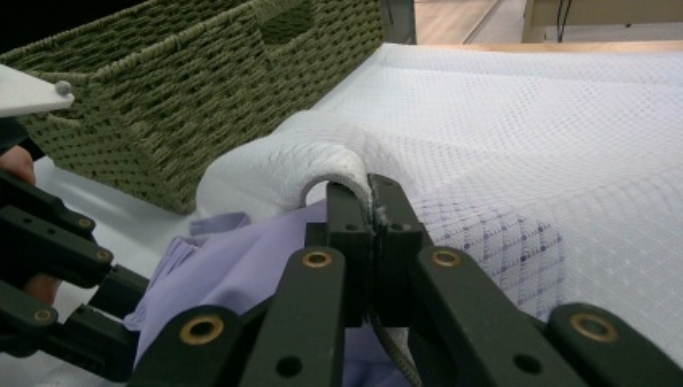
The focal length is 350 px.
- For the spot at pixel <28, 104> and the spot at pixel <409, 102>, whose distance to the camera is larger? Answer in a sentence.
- Of the pair the spot at pixel <28, 104> and the spot at pixel <409, 102>, the one farther out is the spot at pixel <409, 102>.
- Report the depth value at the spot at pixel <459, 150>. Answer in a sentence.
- From the viewpoint of this photo, the spot at pixel <459, 150> is 0.277m away.
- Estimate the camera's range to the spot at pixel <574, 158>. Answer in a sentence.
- Seen from the camera, the spot at pixel <574, 158> lies at a depth of 0.244m.
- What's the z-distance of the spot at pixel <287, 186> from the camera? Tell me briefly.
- The spot at pixel <287, 186> is at a depth of 0.134m.
